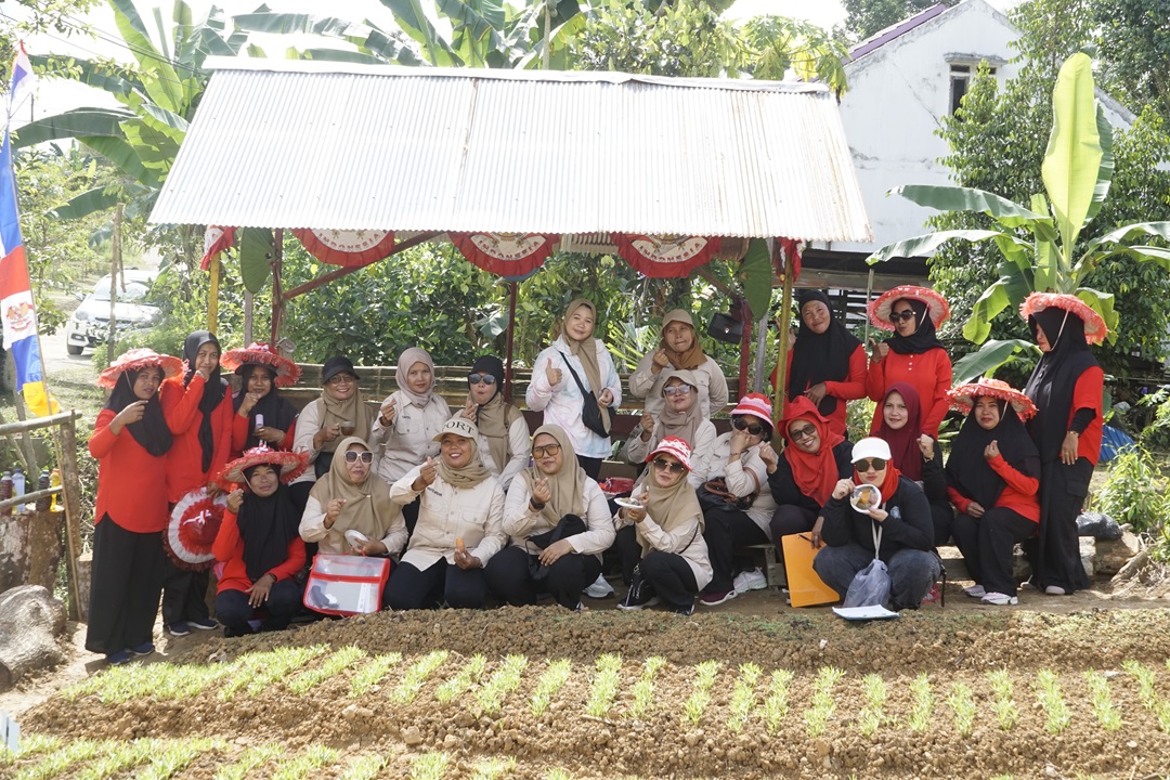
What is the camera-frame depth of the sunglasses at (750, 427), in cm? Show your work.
Edge pixels: (731, 421), (765, 431)
Physical size parallel to the image plane: about 17.8 cm
Apparent size = sqrt((765 - 731)^2 + (431 - 421)^2) = 35 px
Focal length: about 1490 px
Depth = focal length * physical size / apparent size = 1490 * 17.8 / 35 = 757.8 cm
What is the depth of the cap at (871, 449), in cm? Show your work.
Edge pixels: (851, 451), (889, 448)
Physical size parallel to the image plane: about 18.0 cm
Apparent size = sqrt((889 - 851)^2 + (451 - 448)^2) = 38 px
Depth = focal length * physical size / apparent size = 1490 * 18.0 / 38 = 705.8 cm
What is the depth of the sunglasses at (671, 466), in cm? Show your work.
Edge pixels: (652, 463), (689, 470)
Physical size parallel to the image plane: about 18.3 cm
Apparent size = sqrt((689 - 652)^2 + (470 - 463)^2) = 38 px
Depth = focal length * physical size / apparent size = 1490 * 18.3 / 38 = 717.6 cm
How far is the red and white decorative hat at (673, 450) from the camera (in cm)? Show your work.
Edge pixels: (645, 458), (691, 468)
Physical size parallel to the image plane: about 23.0 cm
Apparent size = sqrt((691 - 645)^2 + (468 - 458)^2) = 47 px
Depth = focal length * physical size / apparent size = 1490 * 23.0 / 47 = 729.1 cm
